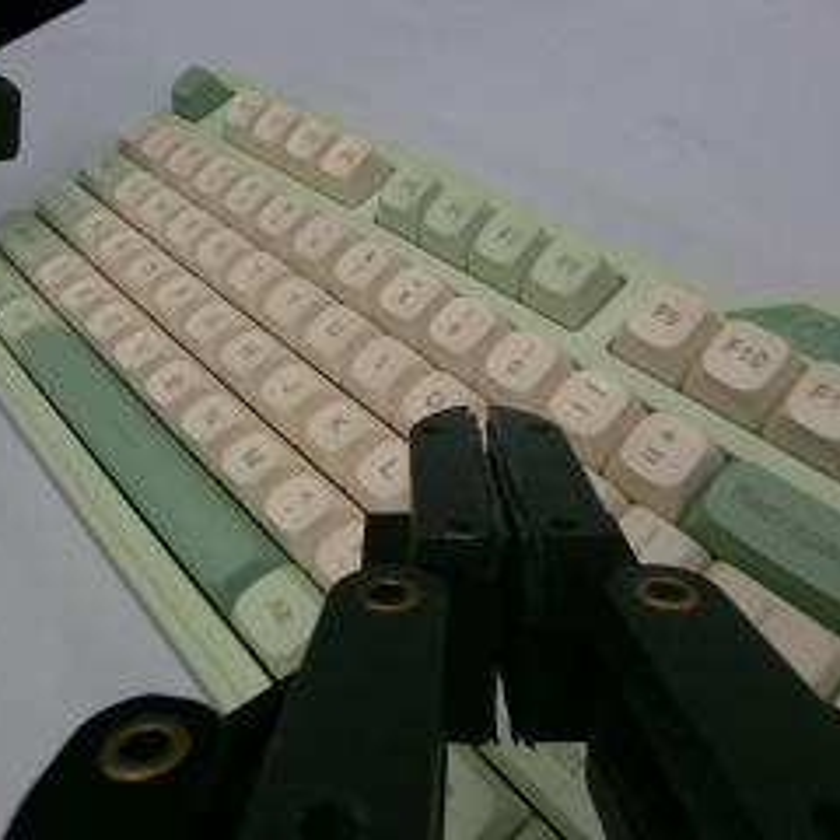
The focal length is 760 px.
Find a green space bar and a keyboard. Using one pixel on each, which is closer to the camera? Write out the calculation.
Green space bar: at (204, 526), depth ≈ 17.0 cm
Keyboard: at (267, 288), depth ≈ 21.2 cm
Compare the depths: 17.0 < 21.2
Closer: green space bar
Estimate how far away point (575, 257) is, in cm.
18.0
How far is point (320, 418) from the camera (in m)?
0.179
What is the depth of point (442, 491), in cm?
7.8
